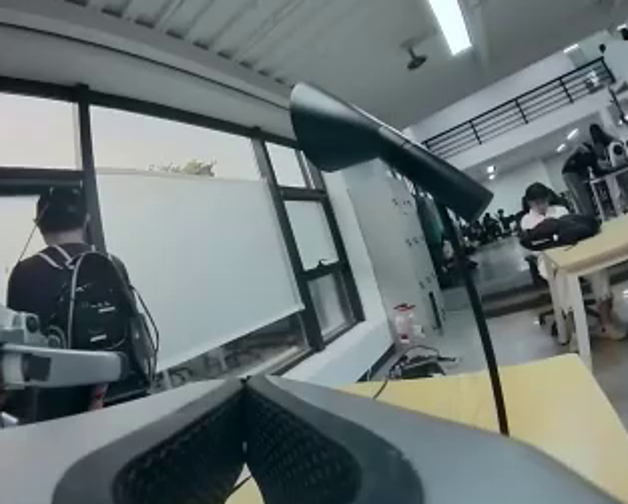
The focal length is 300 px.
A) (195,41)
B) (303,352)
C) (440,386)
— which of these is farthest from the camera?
(303,352)

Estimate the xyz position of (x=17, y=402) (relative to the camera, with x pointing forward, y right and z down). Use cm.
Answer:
(16.8, -24.3, 13.8)

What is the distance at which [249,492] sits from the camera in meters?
0.457

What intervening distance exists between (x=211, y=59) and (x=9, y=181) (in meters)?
1.649

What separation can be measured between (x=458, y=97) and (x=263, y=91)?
303.9cm

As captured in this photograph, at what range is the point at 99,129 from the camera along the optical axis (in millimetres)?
1545

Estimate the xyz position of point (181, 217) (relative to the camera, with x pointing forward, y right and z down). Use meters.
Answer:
(1.911, -0.892, -0.229)

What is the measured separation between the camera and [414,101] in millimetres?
3852

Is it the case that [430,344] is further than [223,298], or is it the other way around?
[430,344]

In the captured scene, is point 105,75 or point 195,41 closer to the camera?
point 105,75

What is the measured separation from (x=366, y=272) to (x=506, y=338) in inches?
59.03

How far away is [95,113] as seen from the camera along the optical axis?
5.041 ft

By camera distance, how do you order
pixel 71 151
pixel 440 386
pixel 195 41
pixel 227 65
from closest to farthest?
pixel 440 386, pixel 71 151, pixel 195 41, pixel 227 65

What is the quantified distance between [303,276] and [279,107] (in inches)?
63.25

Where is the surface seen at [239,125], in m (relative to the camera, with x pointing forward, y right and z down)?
(2.653, -0.670, -1.199)

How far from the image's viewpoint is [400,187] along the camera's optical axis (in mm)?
3448

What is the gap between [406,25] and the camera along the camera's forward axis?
2354 millimetres

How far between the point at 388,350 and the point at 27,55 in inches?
149.69

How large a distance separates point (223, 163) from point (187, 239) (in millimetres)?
846

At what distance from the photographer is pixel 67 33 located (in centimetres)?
107.6

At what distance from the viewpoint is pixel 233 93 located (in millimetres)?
2228

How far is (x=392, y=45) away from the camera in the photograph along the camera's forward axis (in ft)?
8.516

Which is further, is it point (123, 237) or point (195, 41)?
point (195, 41)
